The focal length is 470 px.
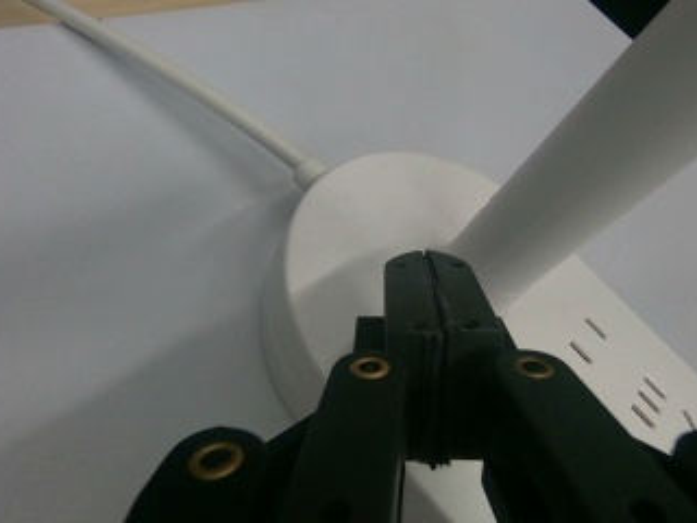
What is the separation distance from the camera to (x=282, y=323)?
0.11m

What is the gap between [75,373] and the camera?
114 mm

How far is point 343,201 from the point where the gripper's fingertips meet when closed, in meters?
0.04

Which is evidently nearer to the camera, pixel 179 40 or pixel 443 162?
pixel 443 162

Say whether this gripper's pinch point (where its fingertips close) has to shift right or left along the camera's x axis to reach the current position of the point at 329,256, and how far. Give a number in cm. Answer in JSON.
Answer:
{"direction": "left", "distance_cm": 2.2}

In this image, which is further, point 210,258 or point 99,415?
point 210,258

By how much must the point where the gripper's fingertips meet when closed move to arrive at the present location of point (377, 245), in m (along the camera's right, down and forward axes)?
(-0.009, -0.012, 0.014)

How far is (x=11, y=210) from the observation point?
129mm

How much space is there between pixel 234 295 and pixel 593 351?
0.10 m

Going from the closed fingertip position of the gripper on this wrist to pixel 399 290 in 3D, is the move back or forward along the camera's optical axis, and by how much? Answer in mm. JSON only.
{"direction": "back", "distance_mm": 26}

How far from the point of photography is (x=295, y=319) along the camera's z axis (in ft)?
0.35

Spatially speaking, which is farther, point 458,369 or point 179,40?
point 179,40

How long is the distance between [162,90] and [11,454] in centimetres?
12.1

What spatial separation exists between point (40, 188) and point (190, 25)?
0.10m

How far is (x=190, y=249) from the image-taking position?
14.1 centimetres

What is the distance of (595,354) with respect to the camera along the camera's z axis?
13.3cm

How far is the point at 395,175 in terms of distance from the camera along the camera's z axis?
0.14 meters

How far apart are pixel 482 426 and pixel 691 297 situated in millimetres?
207

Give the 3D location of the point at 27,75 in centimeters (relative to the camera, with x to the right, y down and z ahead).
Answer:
(-10.0, -5.8, 15.3)

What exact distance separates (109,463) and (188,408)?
0.063ft

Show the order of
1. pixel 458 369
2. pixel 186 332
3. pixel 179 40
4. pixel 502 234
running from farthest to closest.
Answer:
pixel 179 40, pixel 186 332, pixel 502 234, pixel 458 369

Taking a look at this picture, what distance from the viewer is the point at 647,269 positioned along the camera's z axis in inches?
8.63

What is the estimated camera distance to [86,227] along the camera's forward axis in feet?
0.44

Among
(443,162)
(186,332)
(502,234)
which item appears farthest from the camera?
(443,162)

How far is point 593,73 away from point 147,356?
0.34 metres

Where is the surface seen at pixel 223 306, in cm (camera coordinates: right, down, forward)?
(-3.5, 1.3, 13.5)

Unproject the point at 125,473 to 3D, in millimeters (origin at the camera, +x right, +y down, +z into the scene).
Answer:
(-49, 47, 107)
